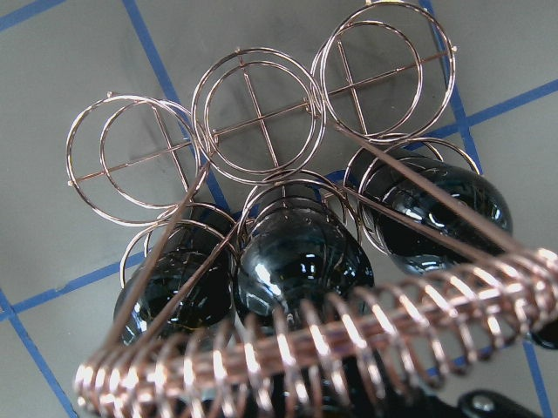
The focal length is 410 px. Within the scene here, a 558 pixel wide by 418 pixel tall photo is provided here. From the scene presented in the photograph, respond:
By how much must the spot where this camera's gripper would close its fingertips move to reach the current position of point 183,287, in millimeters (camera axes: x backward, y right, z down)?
(-62, -65, -14)

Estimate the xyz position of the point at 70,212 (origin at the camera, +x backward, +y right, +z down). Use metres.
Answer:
(-0.389, -0.202, 0.004)

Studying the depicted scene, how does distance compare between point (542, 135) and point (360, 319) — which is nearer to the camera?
point (360, 319)

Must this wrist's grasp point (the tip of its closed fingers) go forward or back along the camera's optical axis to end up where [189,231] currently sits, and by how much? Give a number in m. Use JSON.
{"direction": "forward", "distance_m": 0.123}

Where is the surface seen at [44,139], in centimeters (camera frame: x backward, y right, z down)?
(-37.3, -21.7, -6.4)

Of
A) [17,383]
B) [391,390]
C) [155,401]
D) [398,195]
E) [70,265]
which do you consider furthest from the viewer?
[17,383]

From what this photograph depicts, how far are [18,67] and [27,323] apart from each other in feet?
0.82

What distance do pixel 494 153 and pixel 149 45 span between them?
1.095ft

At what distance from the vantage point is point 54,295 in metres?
0.41

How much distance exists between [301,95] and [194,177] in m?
0.12

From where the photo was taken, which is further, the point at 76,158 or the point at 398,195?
the point at 76,158

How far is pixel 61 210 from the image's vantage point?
1.273ft

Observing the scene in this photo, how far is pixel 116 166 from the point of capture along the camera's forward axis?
0.38m

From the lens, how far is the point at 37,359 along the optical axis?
42.2 cm

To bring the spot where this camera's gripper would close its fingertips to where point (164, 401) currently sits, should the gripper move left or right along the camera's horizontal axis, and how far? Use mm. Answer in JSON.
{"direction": "left", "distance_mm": 32}

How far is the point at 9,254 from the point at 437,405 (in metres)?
0.42

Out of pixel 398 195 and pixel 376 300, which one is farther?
pixel 398 195

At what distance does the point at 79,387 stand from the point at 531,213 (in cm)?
43.2

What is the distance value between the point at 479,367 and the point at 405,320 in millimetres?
441

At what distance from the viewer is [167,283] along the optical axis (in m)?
0.23

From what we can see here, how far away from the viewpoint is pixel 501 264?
7.0cm

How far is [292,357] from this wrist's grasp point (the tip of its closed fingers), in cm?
9.3

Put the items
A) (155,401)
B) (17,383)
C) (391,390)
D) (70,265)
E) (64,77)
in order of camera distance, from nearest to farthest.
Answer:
(155,401) < (391,390) < (64,77) < (70,265) < (17,383)

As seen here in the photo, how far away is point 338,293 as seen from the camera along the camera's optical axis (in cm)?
17.4

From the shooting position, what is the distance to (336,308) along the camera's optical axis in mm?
149

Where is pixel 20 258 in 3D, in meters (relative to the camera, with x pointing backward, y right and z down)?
(-0.397, -0.256, 0.048)

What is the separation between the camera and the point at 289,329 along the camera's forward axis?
5.90 inches
